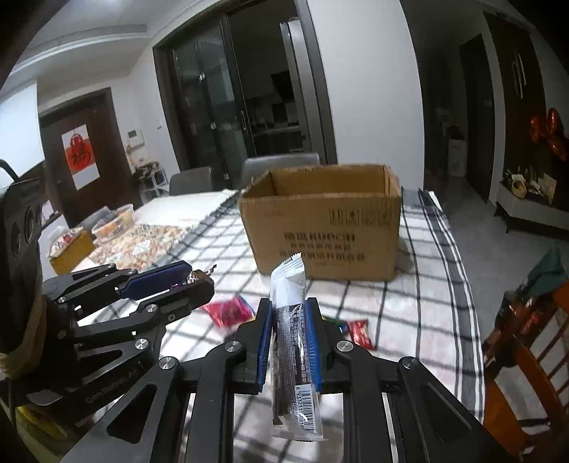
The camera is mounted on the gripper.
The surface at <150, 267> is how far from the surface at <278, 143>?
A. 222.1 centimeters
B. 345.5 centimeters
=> B
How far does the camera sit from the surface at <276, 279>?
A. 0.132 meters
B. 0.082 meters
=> A
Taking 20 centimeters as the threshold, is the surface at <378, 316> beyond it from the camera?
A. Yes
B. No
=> A
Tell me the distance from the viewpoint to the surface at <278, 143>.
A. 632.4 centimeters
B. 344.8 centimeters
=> B
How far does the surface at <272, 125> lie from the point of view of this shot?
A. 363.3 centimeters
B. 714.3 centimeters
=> A
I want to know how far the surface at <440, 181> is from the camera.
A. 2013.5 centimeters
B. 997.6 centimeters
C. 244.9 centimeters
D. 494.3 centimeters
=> C
